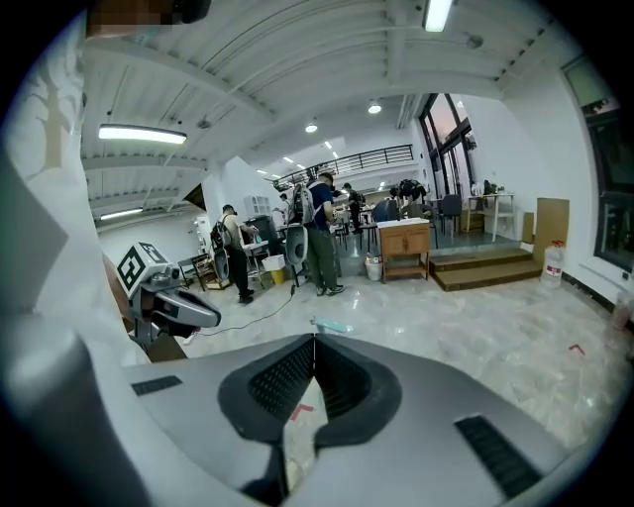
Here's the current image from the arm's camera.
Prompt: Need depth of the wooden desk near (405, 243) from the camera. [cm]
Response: 160.8

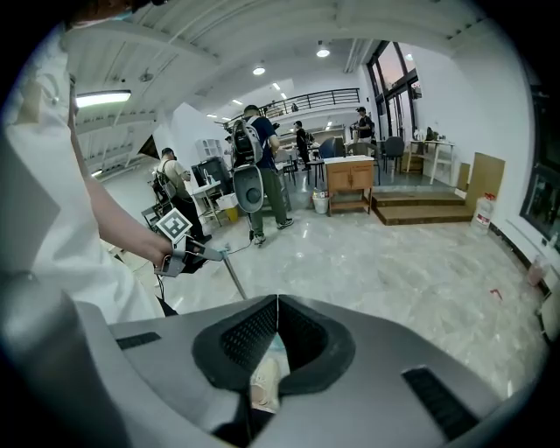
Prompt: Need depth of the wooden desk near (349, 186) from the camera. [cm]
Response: 151.8

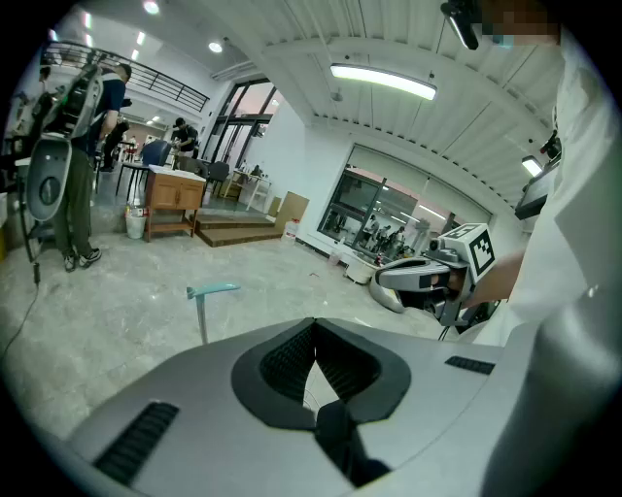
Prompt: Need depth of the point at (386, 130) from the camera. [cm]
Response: 225.5

